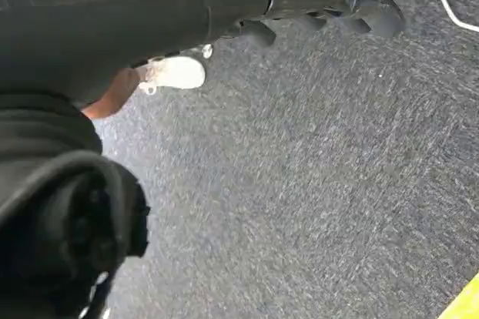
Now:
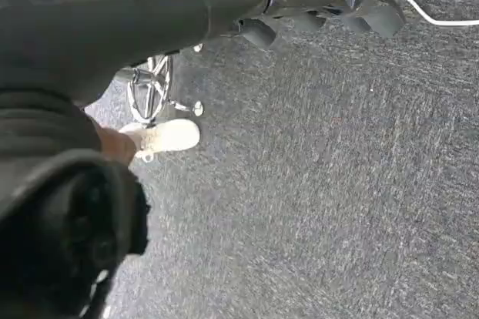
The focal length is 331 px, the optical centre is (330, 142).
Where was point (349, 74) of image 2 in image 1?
[362, 54]
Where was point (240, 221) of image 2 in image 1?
[230, 170]
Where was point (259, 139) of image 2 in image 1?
[261, 97]
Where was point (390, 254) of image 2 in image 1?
[362, 235]
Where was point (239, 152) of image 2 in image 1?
[240, 104]
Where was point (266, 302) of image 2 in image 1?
[241, 249]
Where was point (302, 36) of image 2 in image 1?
hidden
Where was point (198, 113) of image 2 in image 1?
[206, 55]
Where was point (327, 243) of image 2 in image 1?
[307, 210]
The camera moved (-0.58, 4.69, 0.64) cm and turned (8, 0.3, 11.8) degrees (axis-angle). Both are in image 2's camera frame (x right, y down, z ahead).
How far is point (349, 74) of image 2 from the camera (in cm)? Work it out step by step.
Same point in image 1: (362, 54)
Lens distortion: small
Without the rotation = (362, 54) rotated by (-8, -0.3, -11.8) degrees = (346, 97)
Parallax in y = 97 − 74 = 23 px
Pixels from centre = 97 − 142 = -45 px
Depth = (focal length × move down − pixels from centre × move ahead) ÷ parallax = (331 × 4.69 − (-45) × 0.64) ÷ 23 = (1552.39 − (-28.8)) ÷ 23 = 1581.19 ÷ 23 = 68.7 cm
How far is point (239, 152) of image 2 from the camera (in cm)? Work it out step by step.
Same point in image 1: (240, 104)
Lens distortion: small
Without the rotation = (240, 104) rotated by (-8, -0.3, -11.8) degrees = (237, 169)
Parallax in y = 169 − 152 = 17 px
Pixels from centre = 169 − 142 = 27 px
Depth = (focal length × move down − pixels from centre × move ahead) ÷ parallax = (331 × 4.69 − 27 × 0.64) ÷ 17 = (1552.39 − 17.28) ÷ 17 = 1535.11 ÷ 17 = 90.3 cm
